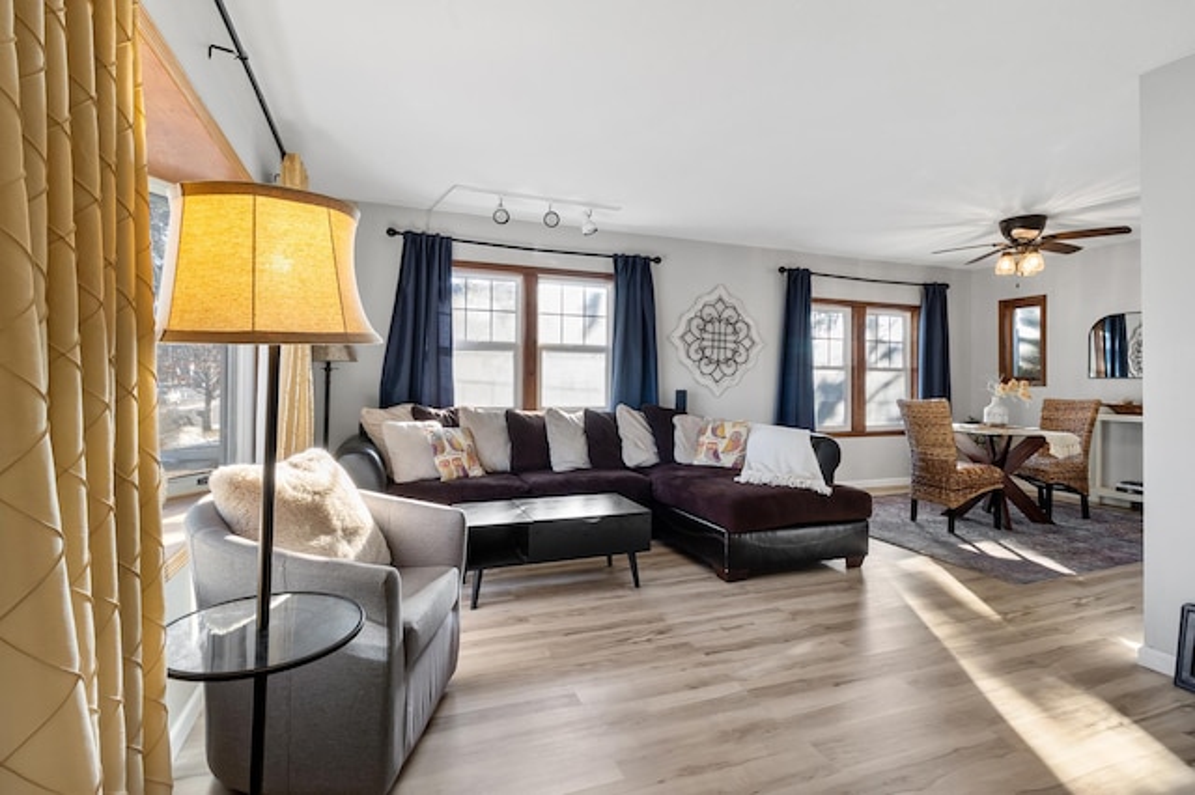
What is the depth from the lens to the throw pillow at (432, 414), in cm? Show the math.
Edge pixels: (411, 414), (458, 418)
Real span parallel to the image plane ≈ 33.3 cm
Span in pixels = √((458 − 411)² + (418 − 414)²) = 47 px
Focal length ≈ 610 px
Distance from the camera = focal length × real span ÷ span in pixels = 610 × 33.3 ÷ 47 = 432.2 cm
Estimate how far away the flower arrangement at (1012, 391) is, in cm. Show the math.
Edge pixels: (986, 386), (1031, 391)
Real span parallel to the image plane ≈ 37.6 cm
Span in pixels = √((1031 − 986)² + (391 − 386)²) = 45 px
Distance from the camera = focal length × real span ÷ span in pixels = 610 × 37.6 ÷ 45 = 509.7 cm
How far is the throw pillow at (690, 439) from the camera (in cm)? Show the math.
Edge pixels: (690, 414), (690, 464)
Real span parallel to the image plane ≈ 38.9 cm
Span in pixels = 464 − 414 = 50 px
Distance from the camera = focal length × real span ÷ span in pixels = 610 × 38.9 ÷ 50 = 474.6 cm
